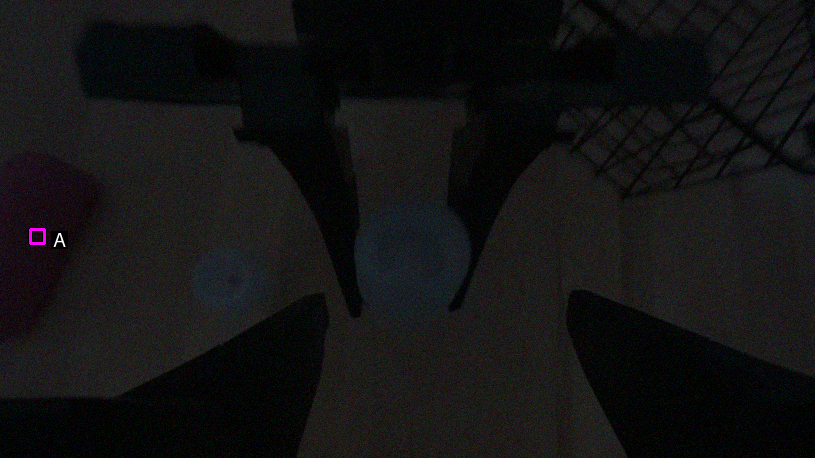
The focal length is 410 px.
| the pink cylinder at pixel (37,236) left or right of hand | Left |
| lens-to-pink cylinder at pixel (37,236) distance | 22.9 cm |
